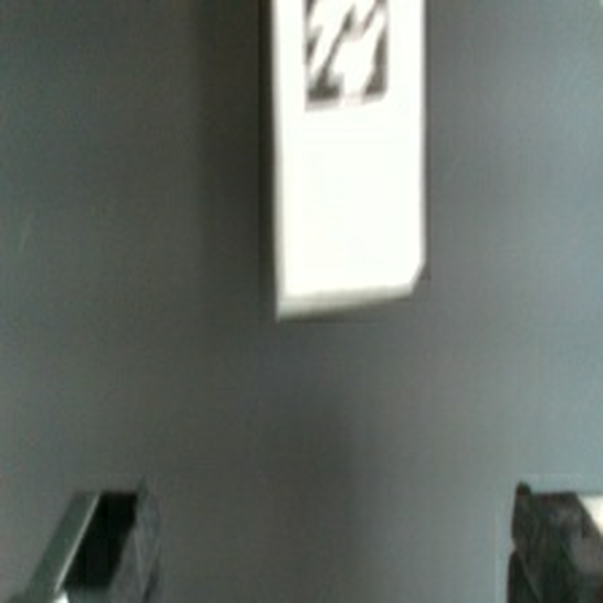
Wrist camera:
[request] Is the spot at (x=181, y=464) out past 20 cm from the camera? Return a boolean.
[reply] False
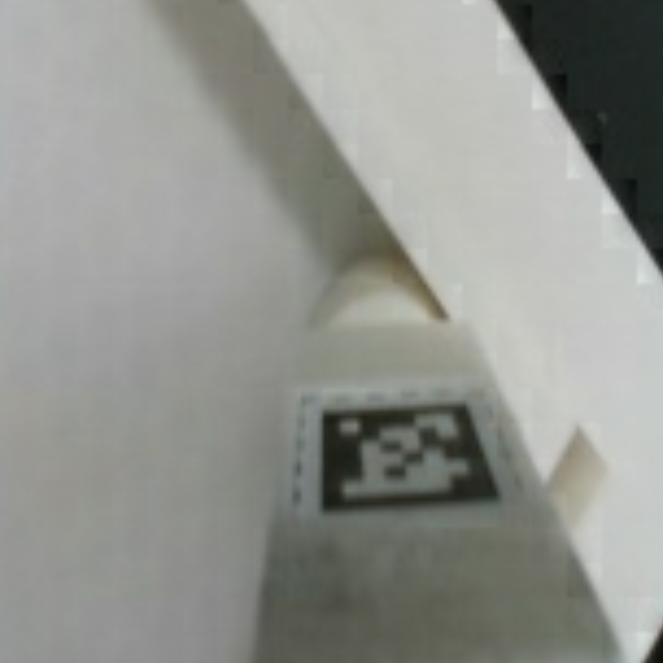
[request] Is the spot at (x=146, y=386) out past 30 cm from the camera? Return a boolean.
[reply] False
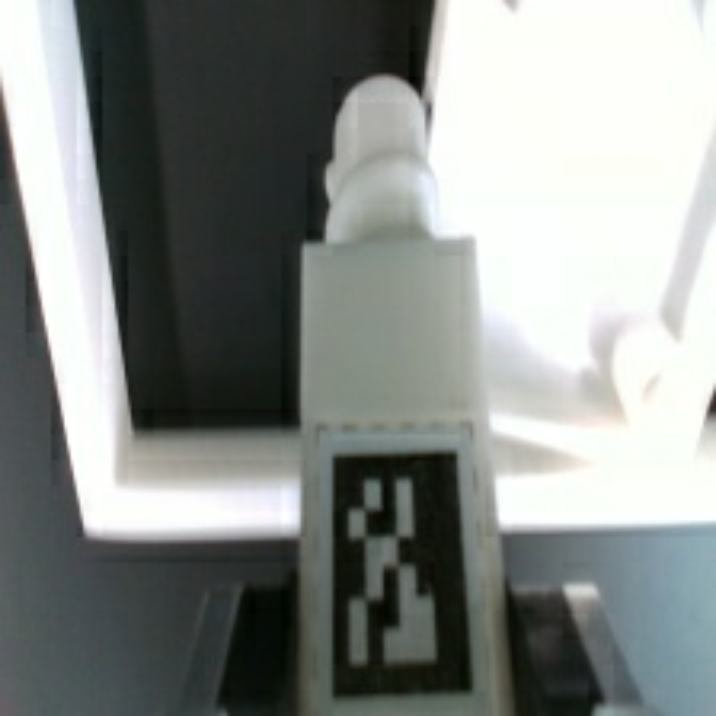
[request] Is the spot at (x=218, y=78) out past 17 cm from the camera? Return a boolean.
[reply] True
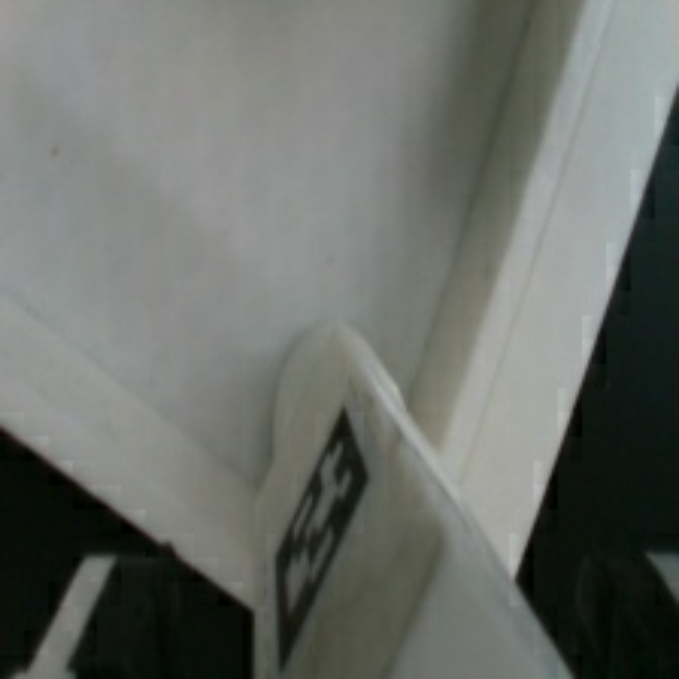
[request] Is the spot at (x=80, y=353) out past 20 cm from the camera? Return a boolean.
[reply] False
